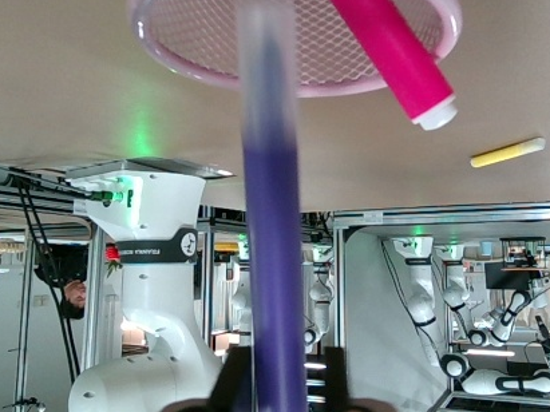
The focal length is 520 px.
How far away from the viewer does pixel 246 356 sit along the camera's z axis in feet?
0.512

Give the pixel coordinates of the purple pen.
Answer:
(275, 256)

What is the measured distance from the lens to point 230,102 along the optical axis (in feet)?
1.669

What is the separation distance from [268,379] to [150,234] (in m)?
0.729

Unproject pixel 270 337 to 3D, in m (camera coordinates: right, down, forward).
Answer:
(-0.001, 0.036, 0.144)

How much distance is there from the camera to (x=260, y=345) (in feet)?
0.480

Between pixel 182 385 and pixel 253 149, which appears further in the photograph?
pixel 182 385

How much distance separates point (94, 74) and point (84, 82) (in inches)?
0.96

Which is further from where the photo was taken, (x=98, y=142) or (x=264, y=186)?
(x=98, y=142)

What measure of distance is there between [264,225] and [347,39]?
9.0 cm

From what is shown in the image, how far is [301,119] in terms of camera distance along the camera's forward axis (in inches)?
21.95

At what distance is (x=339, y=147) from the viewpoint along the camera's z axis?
27.46 inches

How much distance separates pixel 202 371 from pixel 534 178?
0.702 metres

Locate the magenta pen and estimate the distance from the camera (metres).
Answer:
[374,31], 0.151 metres

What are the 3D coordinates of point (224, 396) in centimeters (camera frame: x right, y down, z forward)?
(-1.3, 4.8, 13.4)

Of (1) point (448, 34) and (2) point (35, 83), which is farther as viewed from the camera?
(2) point (35, 83)

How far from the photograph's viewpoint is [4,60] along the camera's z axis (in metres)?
0.411

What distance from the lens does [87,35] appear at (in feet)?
1.179

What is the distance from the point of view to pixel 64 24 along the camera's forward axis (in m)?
0.344
